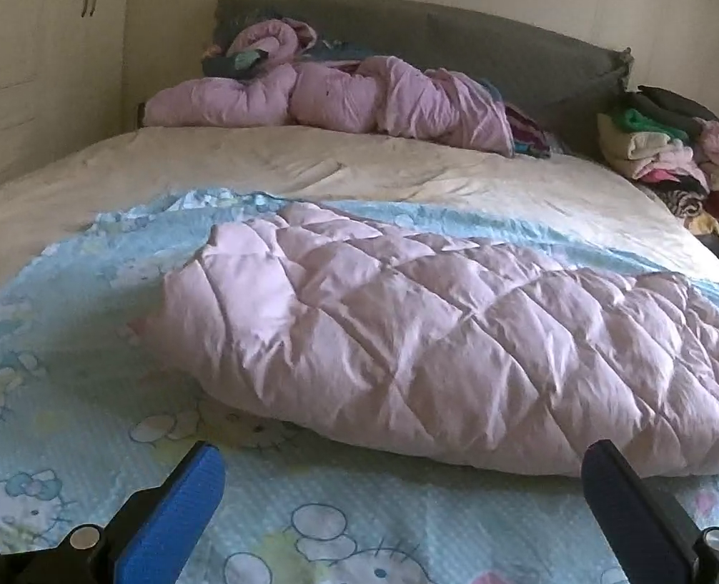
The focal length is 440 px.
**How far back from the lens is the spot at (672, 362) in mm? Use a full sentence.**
The spot at (672, 362) has a depth from the camera of 290 mm.

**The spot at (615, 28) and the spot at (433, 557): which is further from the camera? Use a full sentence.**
Between the spot at (615, 28) and the spot at (433, 557), the one lying at greater depth is the spot at (615, 28).

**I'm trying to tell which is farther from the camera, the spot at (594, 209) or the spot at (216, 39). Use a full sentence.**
In terms of distance to the camera, between the spot at (594, 209) and the spot at (216, 39) the larger belongs to the spot at (216, 39).

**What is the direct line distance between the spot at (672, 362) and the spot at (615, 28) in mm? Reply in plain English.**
Straight-line distance, the spot at (672, 362) to the spot at (615, 28): 2413 mm.

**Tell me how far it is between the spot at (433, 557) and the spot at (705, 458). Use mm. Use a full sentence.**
The spot at (433, 557) and the spot at (705, 458) sit about 223 mm from each other.

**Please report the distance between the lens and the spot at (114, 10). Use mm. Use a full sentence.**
Measured from the camera, the spot at (114, 10) is 1981 mm away.

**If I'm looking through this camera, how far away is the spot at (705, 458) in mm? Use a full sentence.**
The estimated depth of the spot at (705, 458) from the camera is 239 mm.

